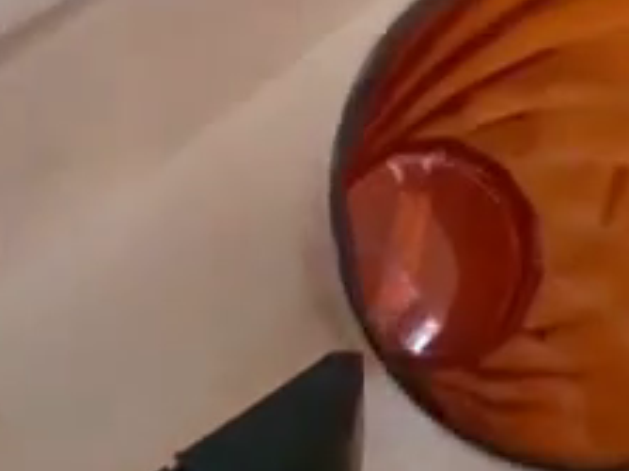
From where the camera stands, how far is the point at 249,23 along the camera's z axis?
0.29 m

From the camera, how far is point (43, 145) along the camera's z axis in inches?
10.83

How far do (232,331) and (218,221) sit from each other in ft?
0.11

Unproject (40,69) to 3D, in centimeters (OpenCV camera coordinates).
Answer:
(-7.8, -4.9, 27.9)

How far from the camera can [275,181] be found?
28.7cm

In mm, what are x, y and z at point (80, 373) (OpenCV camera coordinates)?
(-64, 39, 266)

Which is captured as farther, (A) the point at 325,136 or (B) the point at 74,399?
(A) the point at 325,136

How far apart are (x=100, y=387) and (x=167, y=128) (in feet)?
0.26

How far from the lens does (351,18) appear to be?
0.994 ft

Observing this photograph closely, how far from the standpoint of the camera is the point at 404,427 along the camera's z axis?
0.921 ft

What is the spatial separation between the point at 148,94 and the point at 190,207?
0.04m

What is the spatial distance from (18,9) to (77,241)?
0.07 m

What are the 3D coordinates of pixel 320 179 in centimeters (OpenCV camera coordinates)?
(0.3, -1.8, 29.0)

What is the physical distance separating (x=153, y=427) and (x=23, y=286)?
53 mm

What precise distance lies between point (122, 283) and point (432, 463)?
0.354 ft

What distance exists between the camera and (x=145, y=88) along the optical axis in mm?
284

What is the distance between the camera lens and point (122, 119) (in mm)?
281

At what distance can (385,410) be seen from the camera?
280 millimetres

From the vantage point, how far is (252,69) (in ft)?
0.96
